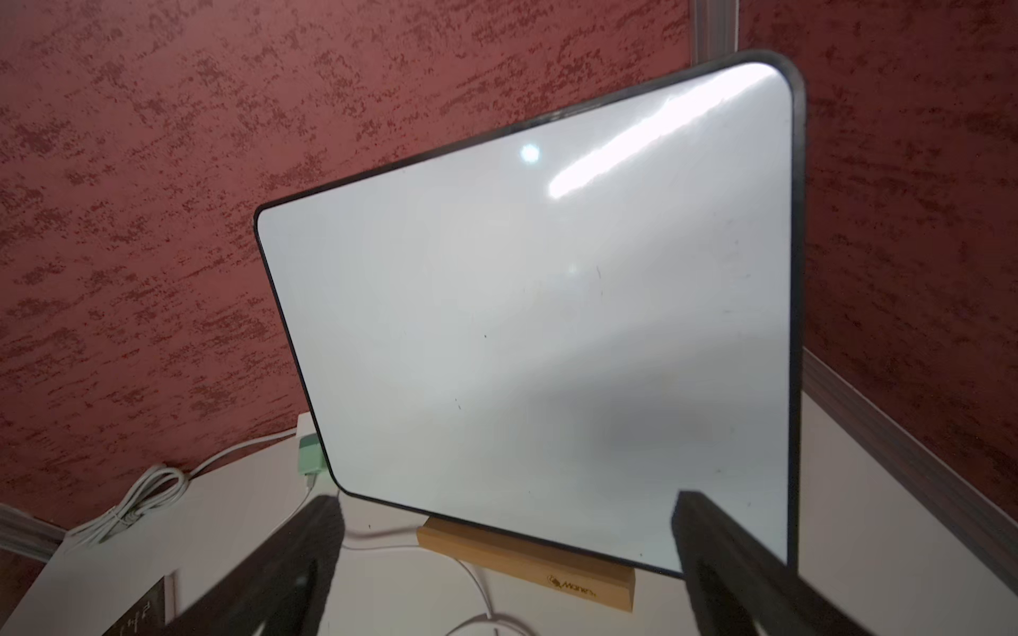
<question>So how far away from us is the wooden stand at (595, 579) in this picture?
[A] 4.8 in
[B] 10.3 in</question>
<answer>B</answer>
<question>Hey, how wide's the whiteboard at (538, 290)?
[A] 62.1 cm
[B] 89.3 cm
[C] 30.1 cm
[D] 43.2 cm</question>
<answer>C</answer>
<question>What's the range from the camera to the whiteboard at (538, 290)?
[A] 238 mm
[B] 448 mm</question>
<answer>A</answer>
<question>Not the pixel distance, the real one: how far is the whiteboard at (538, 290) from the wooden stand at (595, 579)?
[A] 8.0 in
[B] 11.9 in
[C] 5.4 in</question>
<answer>A</answer>
